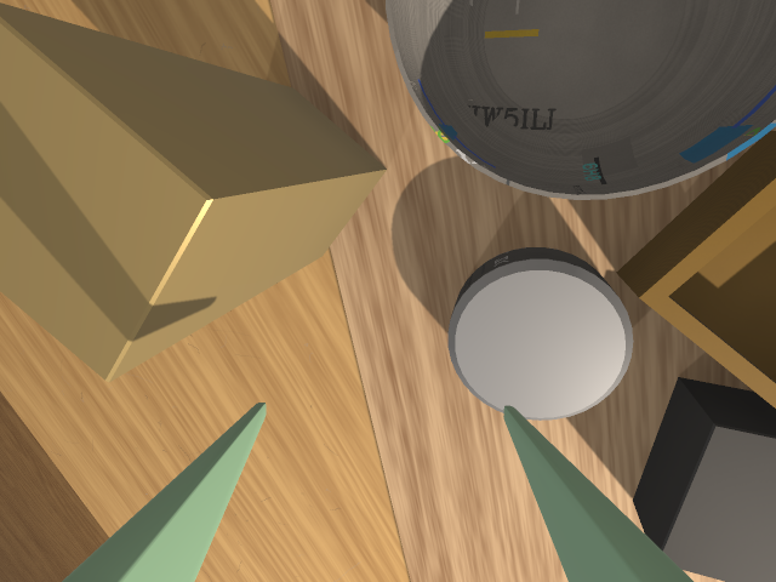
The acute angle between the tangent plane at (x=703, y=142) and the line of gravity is 12°.
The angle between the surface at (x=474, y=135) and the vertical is 24°.
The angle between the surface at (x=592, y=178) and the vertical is 16°.
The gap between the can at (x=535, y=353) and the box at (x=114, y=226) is 7.1 centimetres.
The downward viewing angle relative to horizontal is 67°.
